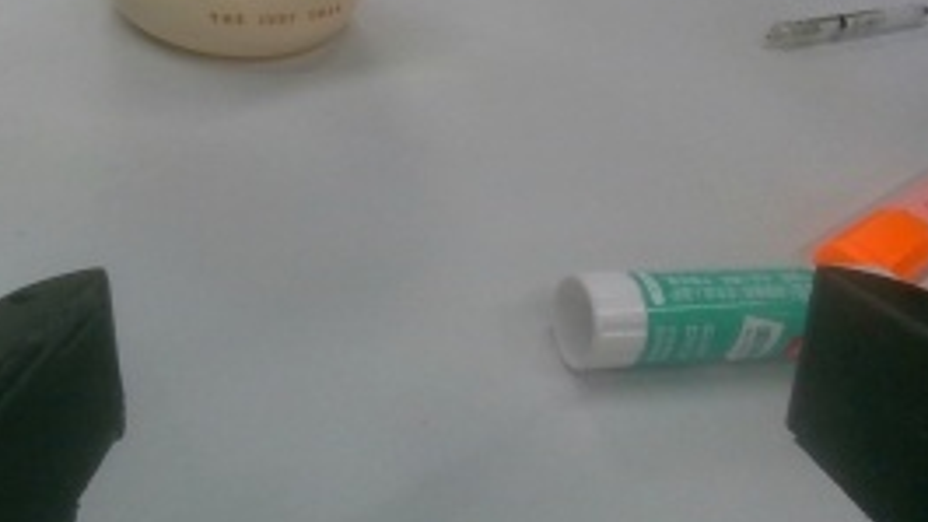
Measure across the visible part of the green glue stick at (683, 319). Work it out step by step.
True span ≈ 2.4 cm
Opposite edges: (681, 272), (685, 363)
Apparent span = √((685 − 681)² + (363 − 272)²) = 91 px
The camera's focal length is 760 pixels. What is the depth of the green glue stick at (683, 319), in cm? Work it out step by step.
Distance = focal length × true span ÷ apparent span = 760 × 2.4 ÷ 91 = 20.0 cm
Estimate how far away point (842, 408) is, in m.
0.09
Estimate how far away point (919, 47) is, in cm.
41.1
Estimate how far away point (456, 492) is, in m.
0.17
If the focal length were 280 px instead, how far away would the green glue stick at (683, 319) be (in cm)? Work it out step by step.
Distance = focal length × true span ÷ apparent span = 280 × 2.4 ÷ 91 = 7.4 cm
